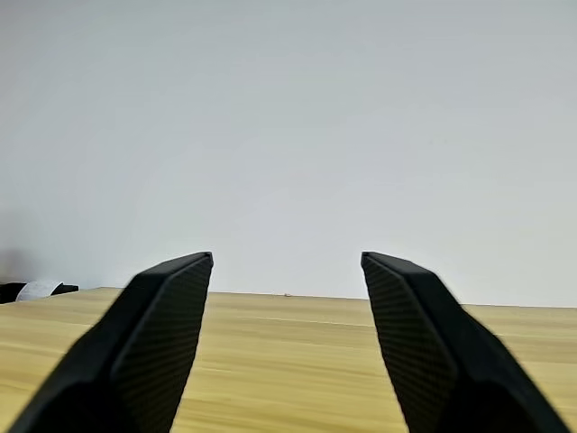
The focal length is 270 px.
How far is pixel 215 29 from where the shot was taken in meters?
0.815

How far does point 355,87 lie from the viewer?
29.52 inches

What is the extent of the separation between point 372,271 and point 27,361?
531 millimetres

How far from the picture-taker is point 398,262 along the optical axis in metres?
0.085

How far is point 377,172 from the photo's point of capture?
0.754 m

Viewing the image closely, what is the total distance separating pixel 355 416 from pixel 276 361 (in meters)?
0.146

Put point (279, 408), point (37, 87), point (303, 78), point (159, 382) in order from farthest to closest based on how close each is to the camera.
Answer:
1. point (37, 87)
2. point (303, 78)
3. point (279, 408)
4. point (159, 382)

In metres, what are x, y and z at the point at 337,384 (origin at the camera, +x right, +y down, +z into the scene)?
(0.058, 0.185, 0.334)

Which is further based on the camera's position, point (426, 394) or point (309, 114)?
point (309, 114)

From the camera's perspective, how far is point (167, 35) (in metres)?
0.848

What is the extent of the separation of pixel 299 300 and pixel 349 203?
0.306 metres

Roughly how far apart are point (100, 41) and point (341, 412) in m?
1.230

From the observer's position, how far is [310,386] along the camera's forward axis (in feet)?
1.080

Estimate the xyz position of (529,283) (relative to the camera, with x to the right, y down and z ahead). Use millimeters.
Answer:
(600, 127, 683)

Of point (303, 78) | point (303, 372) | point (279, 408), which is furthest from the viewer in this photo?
point (303, 78)

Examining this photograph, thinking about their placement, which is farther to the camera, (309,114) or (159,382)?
(309,114)

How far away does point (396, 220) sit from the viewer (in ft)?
2.467

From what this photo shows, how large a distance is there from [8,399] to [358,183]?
0.765 meters

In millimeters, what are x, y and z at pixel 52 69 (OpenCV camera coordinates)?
(-841, -577, 954)

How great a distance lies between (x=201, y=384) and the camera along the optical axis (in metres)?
0.334

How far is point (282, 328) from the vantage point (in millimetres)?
528

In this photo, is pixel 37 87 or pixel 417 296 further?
pixel 37 87

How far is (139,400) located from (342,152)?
0.779 meters
